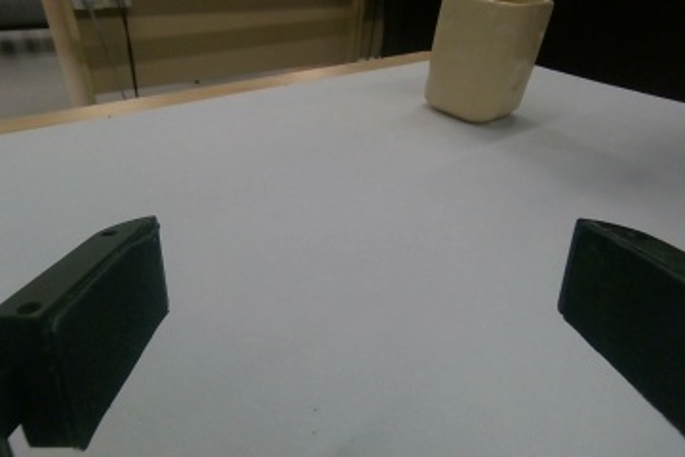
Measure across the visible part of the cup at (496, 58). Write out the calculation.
Actual size ≈ 10.0 cm
Endpoints: (432, 44), (532, 66)
Size in pixels = √((532 − 432)² + (66 − 44)²) = 102 px
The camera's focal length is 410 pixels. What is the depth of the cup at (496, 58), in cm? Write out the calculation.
Distance = focal length × actual size / size in pixels = 410 × 10.0 / 102 = 40.2 cm
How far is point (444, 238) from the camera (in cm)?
26.2
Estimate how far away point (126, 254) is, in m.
0.080
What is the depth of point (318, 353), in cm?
18.7
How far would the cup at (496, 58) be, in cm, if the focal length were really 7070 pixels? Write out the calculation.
Distance = focal length × actual size / size in pixels = 7070 × 10.0 / 102 = 693.1 cm
